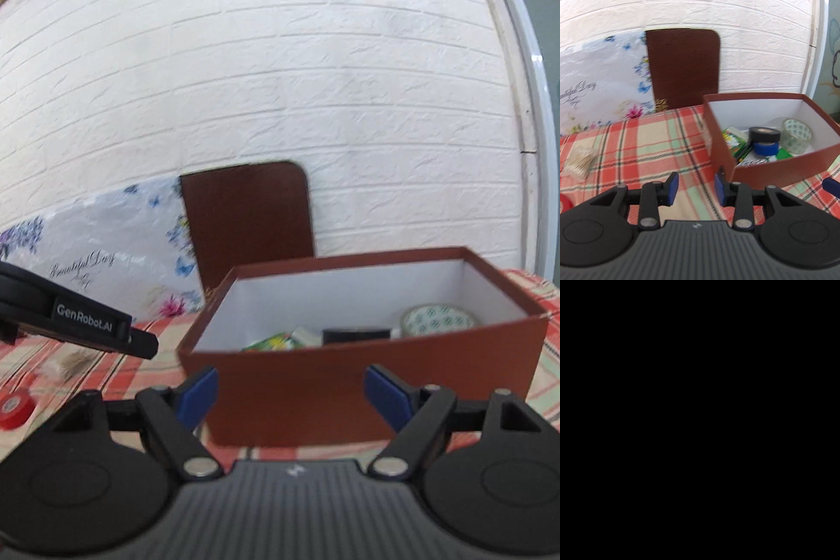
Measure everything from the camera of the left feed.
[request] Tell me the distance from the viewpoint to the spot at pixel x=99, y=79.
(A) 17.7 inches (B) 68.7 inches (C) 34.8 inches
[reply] A
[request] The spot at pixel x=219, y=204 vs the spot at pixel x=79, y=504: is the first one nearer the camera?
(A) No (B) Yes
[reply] A
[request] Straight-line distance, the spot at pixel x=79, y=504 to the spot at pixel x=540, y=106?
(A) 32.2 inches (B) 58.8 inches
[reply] A
